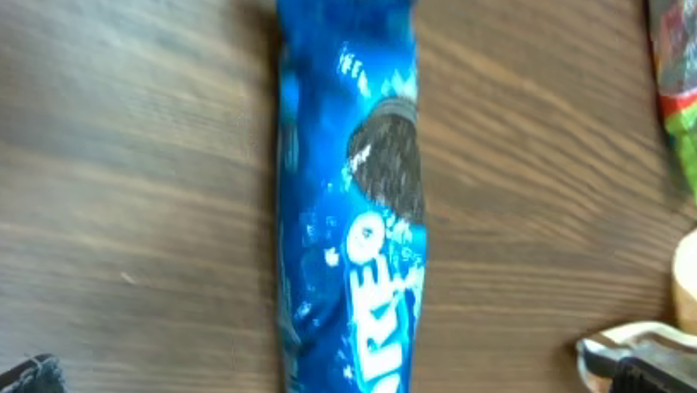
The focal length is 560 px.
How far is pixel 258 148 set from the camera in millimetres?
197

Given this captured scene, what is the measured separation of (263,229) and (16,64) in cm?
9.5

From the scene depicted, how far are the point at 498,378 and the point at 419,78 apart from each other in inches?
6.44

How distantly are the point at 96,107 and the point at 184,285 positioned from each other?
0.217 ft

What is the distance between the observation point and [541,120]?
0.904 feet

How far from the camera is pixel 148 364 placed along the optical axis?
18.9cm

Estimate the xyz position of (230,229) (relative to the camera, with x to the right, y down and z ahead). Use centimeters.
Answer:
(-4.2, 1.1, 19.7)

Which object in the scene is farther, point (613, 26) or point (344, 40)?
point (613, 26)

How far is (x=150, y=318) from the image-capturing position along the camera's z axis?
7.36 inches

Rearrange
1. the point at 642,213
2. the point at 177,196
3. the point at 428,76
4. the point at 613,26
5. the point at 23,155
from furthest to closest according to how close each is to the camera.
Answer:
the point at 642,213
the point at 613,26
the point at 428,76
the point at 177,196
the point at 23,155

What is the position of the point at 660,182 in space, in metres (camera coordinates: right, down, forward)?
(0.191, -0.009, 0.344)

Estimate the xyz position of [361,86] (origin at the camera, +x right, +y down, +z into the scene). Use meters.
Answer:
(0.004, -0.034, 0.173)

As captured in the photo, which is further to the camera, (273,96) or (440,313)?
(440,313)

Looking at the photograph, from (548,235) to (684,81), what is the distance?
11.4cm

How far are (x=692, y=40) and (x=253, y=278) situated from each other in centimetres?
25.9

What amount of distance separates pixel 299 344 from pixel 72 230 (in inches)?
3.34

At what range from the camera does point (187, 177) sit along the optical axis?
18.6cm

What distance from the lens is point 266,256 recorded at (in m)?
0.207

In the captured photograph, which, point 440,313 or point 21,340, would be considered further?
point 440,313

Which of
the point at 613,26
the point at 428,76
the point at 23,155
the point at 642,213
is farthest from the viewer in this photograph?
the point at 642,213

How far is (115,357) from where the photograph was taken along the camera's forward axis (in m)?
0.183

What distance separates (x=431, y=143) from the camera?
24.1 cm

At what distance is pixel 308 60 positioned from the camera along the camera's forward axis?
0.173 m
